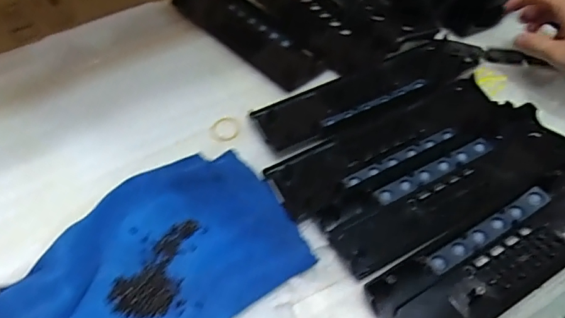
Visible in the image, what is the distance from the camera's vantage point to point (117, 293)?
37.2 centimetres

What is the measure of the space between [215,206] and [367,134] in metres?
0.162

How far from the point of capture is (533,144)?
1.447ft

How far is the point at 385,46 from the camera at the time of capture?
52.6 centimetres

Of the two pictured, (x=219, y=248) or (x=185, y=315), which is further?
(x=219, y=248)

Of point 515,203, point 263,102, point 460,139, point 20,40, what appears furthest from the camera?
point 20,40

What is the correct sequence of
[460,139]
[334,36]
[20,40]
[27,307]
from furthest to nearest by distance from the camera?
[20,40]
[334,36]
[460,139]
[27,307]

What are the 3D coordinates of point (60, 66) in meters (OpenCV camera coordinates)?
(-0.275, -0.115, 0.582)

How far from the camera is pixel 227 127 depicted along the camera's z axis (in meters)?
0.486

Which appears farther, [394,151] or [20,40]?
[20,40]

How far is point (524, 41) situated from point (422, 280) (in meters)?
0.259

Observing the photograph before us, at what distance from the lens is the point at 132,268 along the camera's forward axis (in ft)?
1.262

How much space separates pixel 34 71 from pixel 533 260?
22.53 inches

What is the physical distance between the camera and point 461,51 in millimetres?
520

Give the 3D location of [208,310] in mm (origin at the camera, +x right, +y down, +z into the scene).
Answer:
(-57, 117, 361)

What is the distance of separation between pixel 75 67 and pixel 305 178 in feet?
1.134

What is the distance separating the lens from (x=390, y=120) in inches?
18.51

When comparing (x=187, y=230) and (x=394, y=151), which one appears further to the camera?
(x=394, y=151)

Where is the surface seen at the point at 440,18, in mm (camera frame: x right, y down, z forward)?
(182, -162, 546)

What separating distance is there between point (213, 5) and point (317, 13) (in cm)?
14.0

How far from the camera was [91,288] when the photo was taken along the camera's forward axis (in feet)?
1.220

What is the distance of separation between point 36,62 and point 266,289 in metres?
0.419

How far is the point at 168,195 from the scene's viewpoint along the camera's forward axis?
1.399ft
